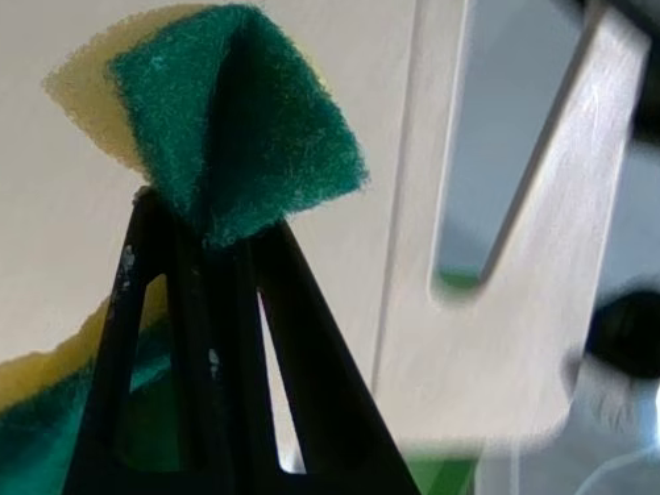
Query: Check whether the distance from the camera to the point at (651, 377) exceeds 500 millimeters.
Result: no
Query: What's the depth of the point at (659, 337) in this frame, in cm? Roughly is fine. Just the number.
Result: 28
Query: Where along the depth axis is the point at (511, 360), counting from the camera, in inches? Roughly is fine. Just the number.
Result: 11
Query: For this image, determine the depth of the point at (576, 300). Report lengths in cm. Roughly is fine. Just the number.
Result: 28
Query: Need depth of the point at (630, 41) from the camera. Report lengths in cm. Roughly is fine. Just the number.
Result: 23
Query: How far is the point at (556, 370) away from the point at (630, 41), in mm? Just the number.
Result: 98
